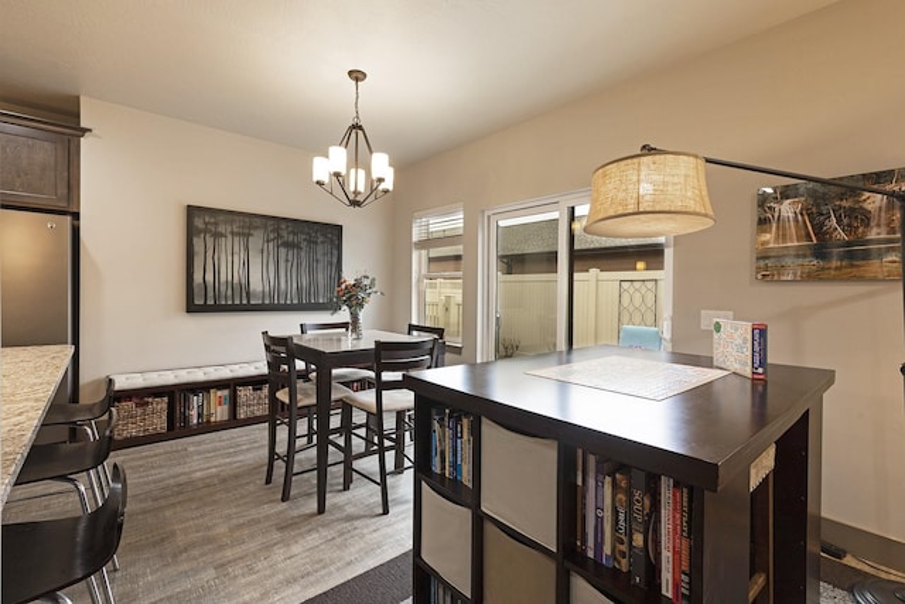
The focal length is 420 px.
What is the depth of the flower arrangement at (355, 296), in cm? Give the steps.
Opposite edges: (335, 293), (384, 293)
Physical span ≈ 35.3 cm
Span in pixels = 384 - 335 = 49 px
Distance = focal length * physical span / span in pixels = 420 * 35.3 / 49 = 302.6 cm
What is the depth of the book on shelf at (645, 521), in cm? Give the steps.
Opposite edges: (643, 471), (642, 587)
Physical span ≈ 26.0 cm
Span in pixels = sqrt((643 - 642)^2 + (587 - 471)^2) = 116 px
Distance = focal length * physical span / span in pixels = 420 * 26.0 / 116 = 94.1 cm
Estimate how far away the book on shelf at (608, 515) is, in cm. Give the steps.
Opposite edges: (607, 474), (607, 566)
Physical span ≈ 21.6 cm
Span in pixels = 566 - 474 = 92 px
Distance = focal length * physical span / span in pixels = 420 * 21.6 / 92 = 98.6 cm
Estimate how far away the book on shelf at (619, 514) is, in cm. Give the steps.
Opposite edges: (621, 469), (621, 570)
Physical span ≈ 23.6 cm
Span in pixels = 570 - 469 = 101 px
Distance = focal length * physical span / span in pixels = 420 * 23.6 / 101 = 98.1 cm
